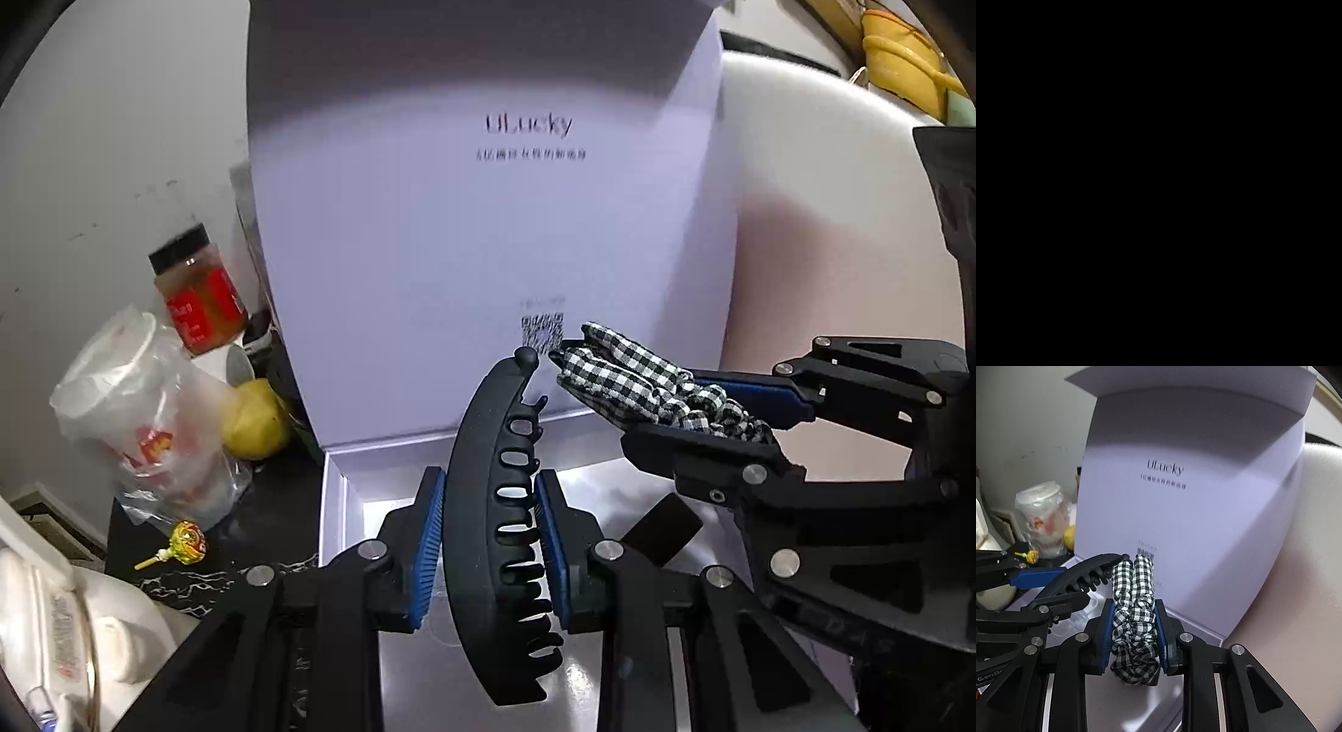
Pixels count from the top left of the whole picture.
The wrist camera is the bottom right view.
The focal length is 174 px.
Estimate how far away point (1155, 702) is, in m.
0.14
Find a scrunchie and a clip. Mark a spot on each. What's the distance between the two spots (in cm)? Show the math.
Scrunchie: pixel (1133, 614), depth: about 9.9 cm
Clip: pixel (1078, 576), depth: about 14.7 cm
Gap across the image: about 5.1 cm
Depth gap = 14.7 - 9.9 = 4.8 cm
Total distance = sqrt(gap across the image^2 + depth gap^2) = sqrt(5.1^2 + 4.8^2) = 7.0 cm
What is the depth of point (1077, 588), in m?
0.14
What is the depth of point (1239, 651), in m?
0.06
